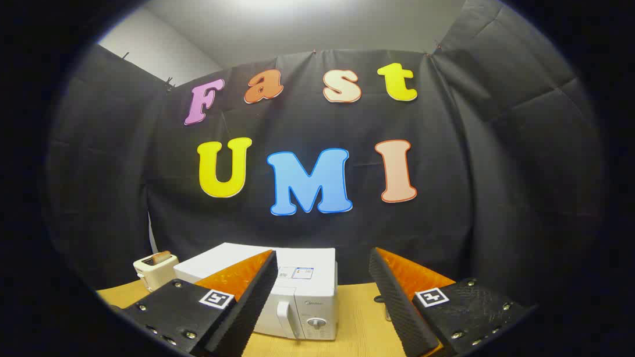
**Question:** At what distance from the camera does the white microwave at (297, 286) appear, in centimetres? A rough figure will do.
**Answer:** 33

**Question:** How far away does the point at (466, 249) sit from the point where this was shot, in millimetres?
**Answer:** 547

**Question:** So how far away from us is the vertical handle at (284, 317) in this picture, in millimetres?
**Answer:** 268

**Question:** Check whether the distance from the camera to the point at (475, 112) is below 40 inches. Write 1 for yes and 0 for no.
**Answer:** 1

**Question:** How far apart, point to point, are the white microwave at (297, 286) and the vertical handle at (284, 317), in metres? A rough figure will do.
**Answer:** 0.08

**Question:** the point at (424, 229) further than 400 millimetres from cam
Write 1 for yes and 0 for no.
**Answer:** 1

